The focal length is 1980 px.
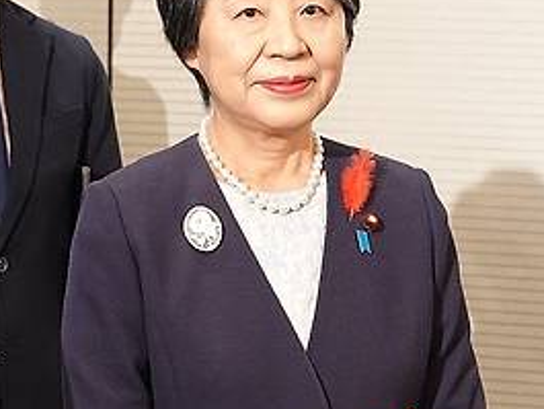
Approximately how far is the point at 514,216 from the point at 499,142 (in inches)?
6.7

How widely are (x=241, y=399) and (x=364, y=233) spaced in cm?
26

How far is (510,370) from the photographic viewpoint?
4559 millimetres

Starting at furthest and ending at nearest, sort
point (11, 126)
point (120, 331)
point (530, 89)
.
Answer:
point (530, 89) → point (11, 126) → point (120, 331)

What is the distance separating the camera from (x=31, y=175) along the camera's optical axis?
127 inches

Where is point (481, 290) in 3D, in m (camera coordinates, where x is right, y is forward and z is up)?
(0.48, 4.56, -0.20)

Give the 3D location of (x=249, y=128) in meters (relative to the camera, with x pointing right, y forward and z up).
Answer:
(-0.03, 2.38, 0.09)

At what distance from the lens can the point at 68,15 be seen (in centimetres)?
474

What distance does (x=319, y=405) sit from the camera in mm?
2276

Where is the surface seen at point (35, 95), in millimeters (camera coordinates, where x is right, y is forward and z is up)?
(-395, 3316, 182)

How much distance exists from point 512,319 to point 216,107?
2.23 m

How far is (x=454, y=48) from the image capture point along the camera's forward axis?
4531mm

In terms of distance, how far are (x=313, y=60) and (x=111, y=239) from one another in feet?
1.04

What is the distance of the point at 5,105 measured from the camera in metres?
3.30

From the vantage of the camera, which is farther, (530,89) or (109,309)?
(530,89)

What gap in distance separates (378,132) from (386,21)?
0.83ft

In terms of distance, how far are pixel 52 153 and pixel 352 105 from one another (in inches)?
56.5

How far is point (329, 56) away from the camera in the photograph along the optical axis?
7.76ft

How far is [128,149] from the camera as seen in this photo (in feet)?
15.5

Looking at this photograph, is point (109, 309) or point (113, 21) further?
point (113, 21)

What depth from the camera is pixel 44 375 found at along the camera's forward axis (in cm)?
321

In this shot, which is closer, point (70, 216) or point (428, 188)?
point (428, 188)

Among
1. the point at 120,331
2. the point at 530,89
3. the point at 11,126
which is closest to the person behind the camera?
the point at 120,331
